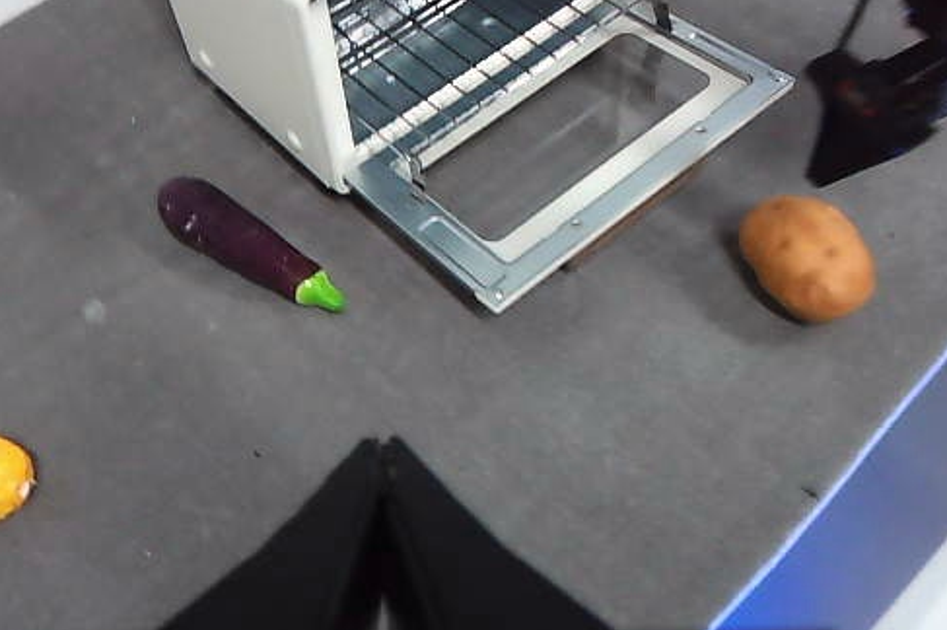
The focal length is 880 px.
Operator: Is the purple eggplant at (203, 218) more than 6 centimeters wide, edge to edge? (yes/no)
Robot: no
